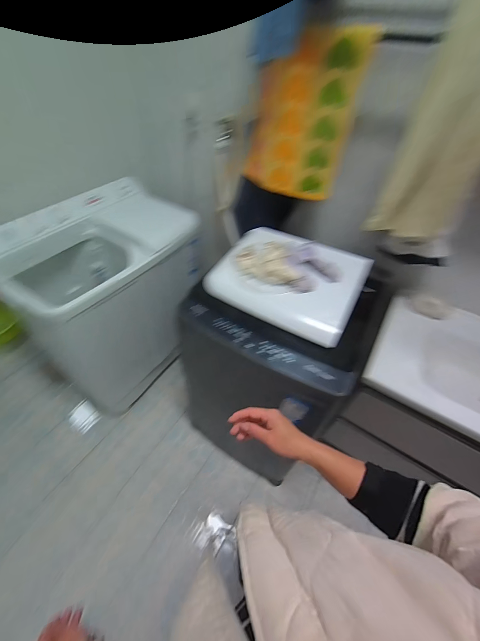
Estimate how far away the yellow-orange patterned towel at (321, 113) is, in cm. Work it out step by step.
Endpoints: (332, 25), (277, 193)
Actual size ≈ 51.9 cm
Apparent size = √((332 − 277)² + (193 − 25)²) = 177 px
Focal length ≈ 270 px
Depth = focal length × actual size ÷ apparent size = 270 × 51.9 ÷ 177 = 79.2 cm
